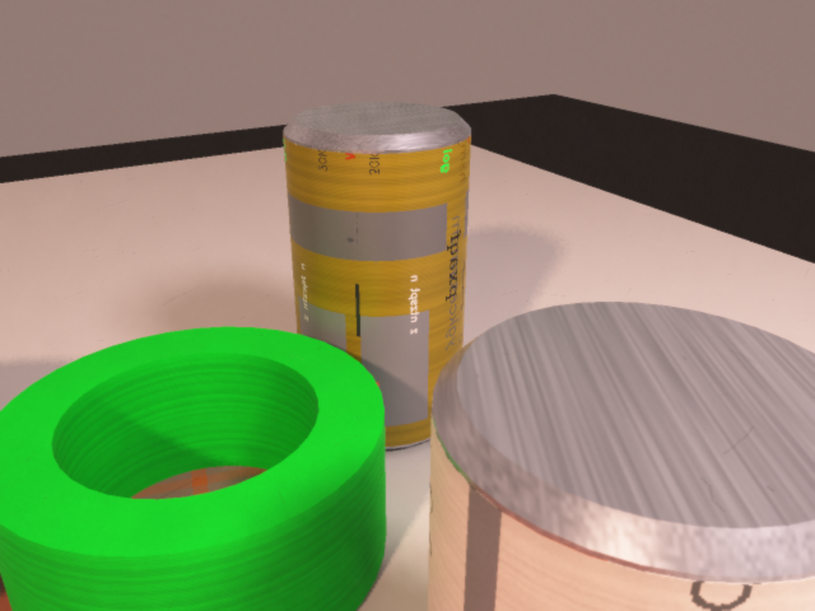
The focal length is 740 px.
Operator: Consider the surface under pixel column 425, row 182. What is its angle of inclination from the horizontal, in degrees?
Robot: 90 degrees
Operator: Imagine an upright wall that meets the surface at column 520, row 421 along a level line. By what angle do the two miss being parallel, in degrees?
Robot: 90 degrees
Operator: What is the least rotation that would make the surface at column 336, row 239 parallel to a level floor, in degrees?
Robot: 90 degrees
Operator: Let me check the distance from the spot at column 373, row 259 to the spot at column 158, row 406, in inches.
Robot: 3.6 inches
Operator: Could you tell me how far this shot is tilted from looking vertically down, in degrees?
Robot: 65 degrees
